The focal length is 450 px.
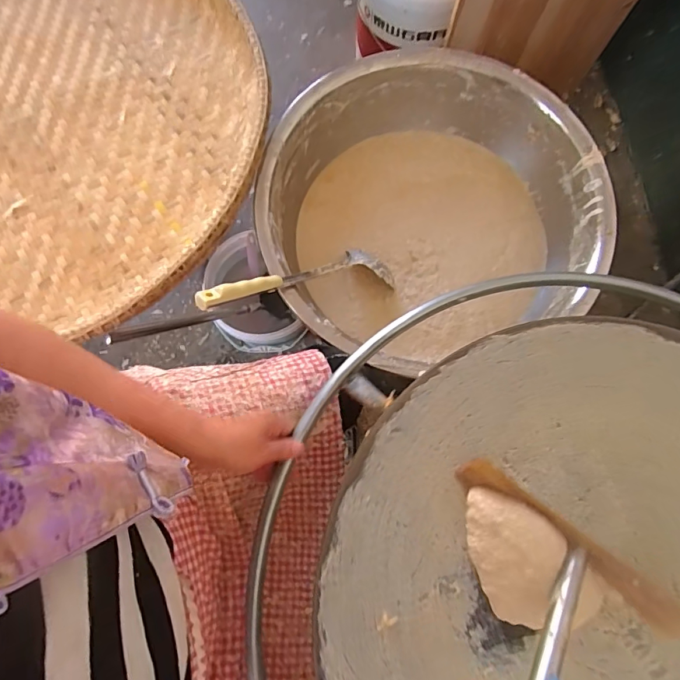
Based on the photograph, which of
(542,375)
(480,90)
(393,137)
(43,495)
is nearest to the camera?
(43,495)

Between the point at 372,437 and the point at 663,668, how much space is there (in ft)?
1.095

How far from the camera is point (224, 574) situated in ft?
1.688

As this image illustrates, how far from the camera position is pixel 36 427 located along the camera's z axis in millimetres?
263

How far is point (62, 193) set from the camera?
0.733 meters

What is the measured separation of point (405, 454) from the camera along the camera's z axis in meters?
0.453

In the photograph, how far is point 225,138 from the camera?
2.409ft

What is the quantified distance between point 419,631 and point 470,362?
0.850 feet

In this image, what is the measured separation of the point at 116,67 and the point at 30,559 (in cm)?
86.1

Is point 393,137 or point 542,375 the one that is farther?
point 393,137

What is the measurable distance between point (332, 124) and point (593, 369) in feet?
2.068

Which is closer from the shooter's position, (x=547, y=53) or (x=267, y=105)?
(x=267, y=105)

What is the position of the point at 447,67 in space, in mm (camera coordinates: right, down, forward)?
(178, -454, 756)

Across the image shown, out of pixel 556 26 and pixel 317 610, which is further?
pixel 556 26

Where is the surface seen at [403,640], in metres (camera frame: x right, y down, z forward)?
(0.058, 0.275, 0.414)

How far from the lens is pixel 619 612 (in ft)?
1.391

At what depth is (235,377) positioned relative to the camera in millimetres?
552

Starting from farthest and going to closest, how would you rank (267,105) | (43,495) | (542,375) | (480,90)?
1. (480,90)
2. (267,105)
3. (542,375)
4. (43,495)

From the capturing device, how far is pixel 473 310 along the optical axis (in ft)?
2.575

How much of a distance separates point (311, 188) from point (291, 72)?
59.8cm

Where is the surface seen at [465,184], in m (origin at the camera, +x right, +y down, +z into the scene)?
(0.235, -0.291, 0.848)

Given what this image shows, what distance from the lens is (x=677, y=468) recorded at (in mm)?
458

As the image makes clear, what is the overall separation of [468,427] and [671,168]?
98.2 cm
